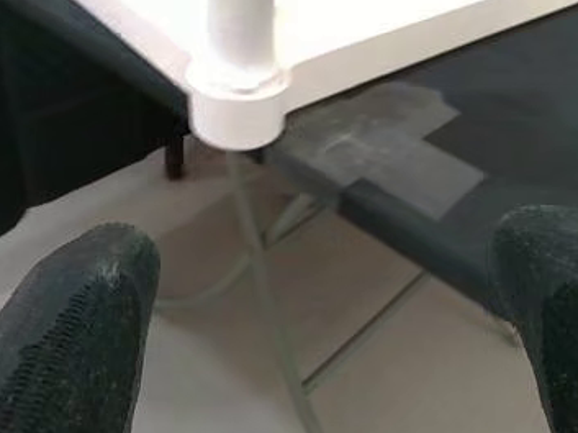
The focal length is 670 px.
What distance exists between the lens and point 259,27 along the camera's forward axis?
0.343 m

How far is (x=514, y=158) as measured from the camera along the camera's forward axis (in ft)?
1.268

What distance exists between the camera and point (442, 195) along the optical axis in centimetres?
35.5

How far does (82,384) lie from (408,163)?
0.320 m

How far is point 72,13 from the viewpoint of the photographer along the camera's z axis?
48.8cm

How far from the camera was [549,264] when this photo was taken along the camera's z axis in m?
0.086

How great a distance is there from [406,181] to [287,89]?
0.085 m

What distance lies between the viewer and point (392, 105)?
1.382ft

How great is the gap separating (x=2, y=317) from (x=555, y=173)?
356 mm

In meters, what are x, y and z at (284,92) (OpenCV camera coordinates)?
(-0.003, -0.070, 0.374)

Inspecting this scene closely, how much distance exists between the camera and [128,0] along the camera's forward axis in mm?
450

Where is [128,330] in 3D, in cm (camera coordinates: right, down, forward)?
(-2.0, 1.4, 8.6)

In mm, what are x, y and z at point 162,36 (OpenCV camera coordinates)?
(-81, -116, 422)

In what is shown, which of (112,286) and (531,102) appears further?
(531,102)

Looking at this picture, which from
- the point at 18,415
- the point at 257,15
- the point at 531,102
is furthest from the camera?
the point at 531,102

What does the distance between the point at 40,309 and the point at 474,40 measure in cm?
48.0

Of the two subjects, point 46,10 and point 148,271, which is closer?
point 148,271

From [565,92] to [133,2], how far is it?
30.1 centimetres

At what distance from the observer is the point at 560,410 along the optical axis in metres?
0.085

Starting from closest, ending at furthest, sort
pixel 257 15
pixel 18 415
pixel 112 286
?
pixel 18 415 → pixel 112 286 → pixel 257 15

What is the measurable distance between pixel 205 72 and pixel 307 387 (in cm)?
69.3

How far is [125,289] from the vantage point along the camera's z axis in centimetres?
8.7
